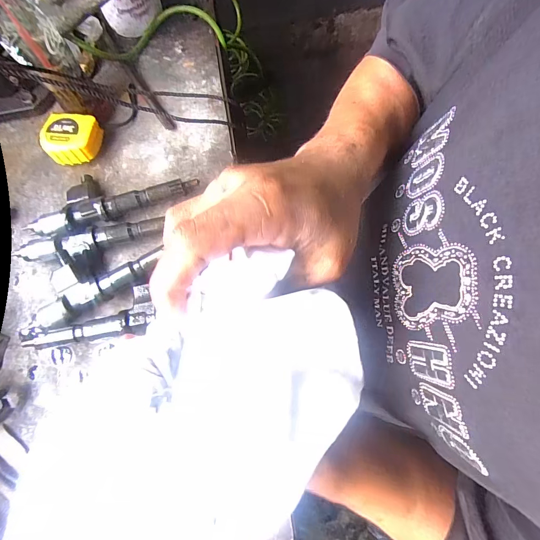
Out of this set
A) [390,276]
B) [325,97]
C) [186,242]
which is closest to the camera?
[186,242]

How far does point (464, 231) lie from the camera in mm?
168

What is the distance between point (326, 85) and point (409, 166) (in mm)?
1342

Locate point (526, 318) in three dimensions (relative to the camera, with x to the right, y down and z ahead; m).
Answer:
(0.108, 0.020, 0.139)

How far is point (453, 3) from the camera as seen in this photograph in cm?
22.6

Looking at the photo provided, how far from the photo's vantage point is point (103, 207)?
1.297ft

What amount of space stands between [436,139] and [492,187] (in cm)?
5.9

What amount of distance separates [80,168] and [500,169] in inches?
18.09

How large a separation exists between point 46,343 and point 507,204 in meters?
0.431

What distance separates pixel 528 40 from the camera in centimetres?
15.9

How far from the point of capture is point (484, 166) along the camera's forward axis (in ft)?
0.523

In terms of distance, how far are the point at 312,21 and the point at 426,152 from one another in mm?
1249

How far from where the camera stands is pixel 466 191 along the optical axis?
0.549 ft

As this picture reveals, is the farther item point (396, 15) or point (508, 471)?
point (396, 15)

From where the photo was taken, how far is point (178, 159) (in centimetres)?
43.3

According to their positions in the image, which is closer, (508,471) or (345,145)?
(508,471)

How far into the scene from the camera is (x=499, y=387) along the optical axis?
0.148 meters

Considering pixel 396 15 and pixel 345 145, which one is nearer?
pixel 345 145

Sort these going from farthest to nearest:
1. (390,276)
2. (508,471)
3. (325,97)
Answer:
(325,97) > (390,276) > (508,471)

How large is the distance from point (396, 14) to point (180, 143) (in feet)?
0.949

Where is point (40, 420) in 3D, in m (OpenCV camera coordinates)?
(-0.254, 0.167, 0.367)

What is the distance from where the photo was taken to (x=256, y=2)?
1.286 metres

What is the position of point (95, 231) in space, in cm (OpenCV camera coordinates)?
(-20.6, -4.5, 39.0)
